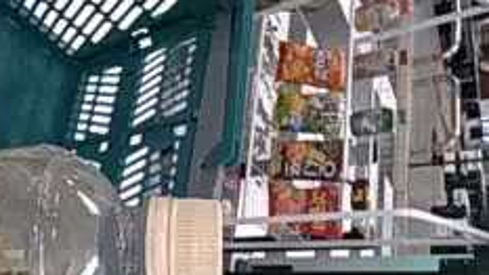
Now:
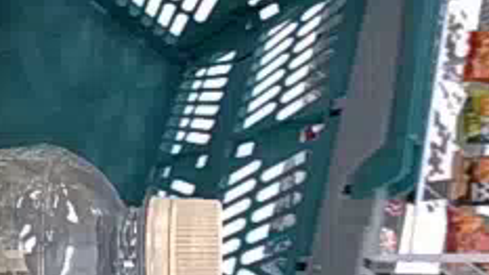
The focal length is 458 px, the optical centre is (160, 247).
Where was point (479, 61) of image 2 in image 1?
[286, 66]
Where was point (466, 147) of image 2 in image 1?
[280, 134]
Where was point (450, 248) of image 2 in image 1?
[271, 213]
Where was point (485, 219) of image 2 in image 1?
[294, 190]
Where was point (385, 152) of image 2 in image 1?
[221, 145]
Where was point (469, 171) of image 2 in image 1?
[282, 152]
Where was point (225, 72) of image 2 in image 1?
[115, 82]
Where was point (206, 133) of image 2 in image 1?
[105, 126]
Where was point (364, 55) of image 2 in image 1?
[208, 86]
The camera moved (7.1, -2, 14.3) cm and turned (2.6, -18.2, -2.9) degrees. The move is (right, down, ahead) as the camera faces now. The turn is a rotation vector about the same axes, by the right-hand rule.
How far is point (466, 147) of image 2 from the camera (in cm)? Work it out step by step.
Same point in image 1: (280, 134)
Lens distortion: small
Without the rotation = (280, 134) rotated by (-2.6, 18.2, 2.9) degrees = (460, 152)
Disparity in x = 460 - 466 = -6 px, too small to triangulate
Estimated depth ≈ 116.6 cm
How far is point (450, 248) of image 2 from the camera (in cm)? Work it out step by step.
Same point in image 1: (271, 213)
Lens distortion: small
Without the rotation = (271, 213) rotated by (-2.6, 18.2, 2.9) degrees = (445, 241)
Disparity in y = 241 - 248 = -7 px, too small to triangulate
Estimated depth ≈ 108.5 cm
